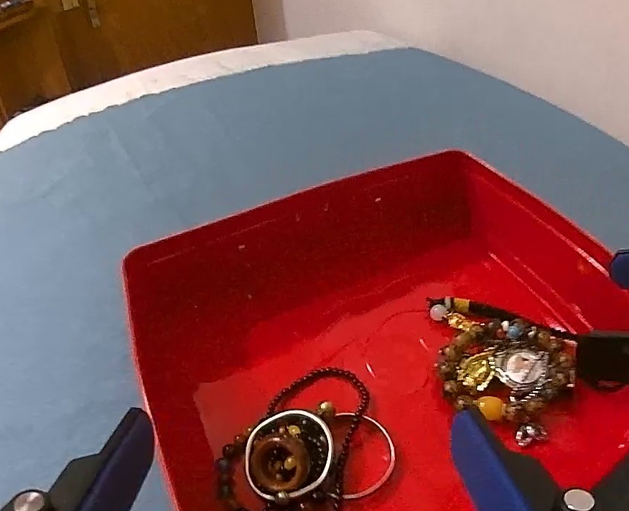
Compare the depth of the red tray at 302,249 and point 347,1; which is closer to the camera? The red tray at 302,249
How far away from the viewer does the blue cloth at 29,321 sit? About 11.8 in
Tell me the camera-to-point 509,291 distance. About 11.2 in
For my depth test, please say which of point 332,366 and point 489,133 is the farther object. Point 489,133
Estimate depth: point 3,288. About 13.3 in
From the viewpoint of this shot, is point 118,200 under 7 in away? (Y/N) N
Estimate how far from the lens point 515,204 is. About 10.8 in
